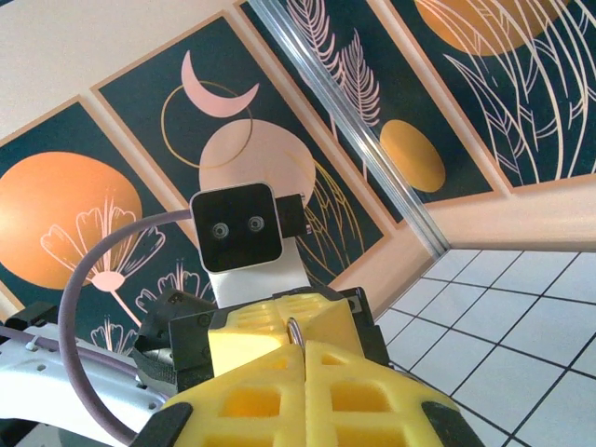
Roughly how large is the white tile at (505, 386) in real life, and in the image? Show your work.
True span ≈ 9.3 cm
Opposite edges: (482, 415), (529, 357)
Span in pixels = √((529 - 482)² + (415 - 357)²) = 75 px
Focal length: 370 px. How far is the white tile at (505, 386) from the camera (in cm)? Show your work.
Depth = focal length · true span / span in pixels = 370 · 9.3 / 75 = 45.9 cm
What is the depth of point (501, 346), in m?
0.491
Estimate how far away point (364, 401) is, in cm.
7.1
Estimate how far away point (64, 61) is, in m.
0.706
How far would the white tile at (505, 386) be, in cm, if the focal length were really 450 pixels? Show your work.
Depth = focal length · true span / span in pixels = 450 · 9.3 / 75 = 55.8 cm
